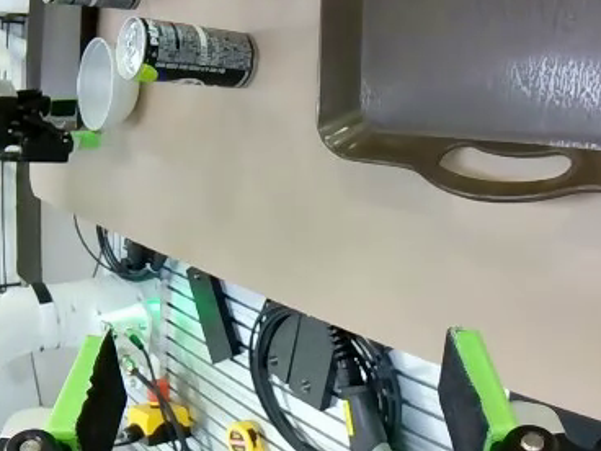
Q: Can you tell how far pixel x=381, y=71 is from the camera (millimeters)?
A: It's roughly 400 mm from the lens.
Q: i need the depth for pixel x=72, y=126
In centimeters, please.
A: Looks like 75.2 cm.
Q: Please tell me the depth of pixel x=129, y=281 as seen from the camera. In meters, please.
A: 0.991 m or so.
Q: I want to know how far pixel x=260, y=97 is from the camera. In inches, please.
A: About 19.9 in.
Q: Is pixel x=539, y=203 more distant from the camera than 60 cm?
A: No
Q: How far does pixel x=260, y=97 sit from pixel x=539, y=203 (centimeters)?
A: Around 27.0 cm.
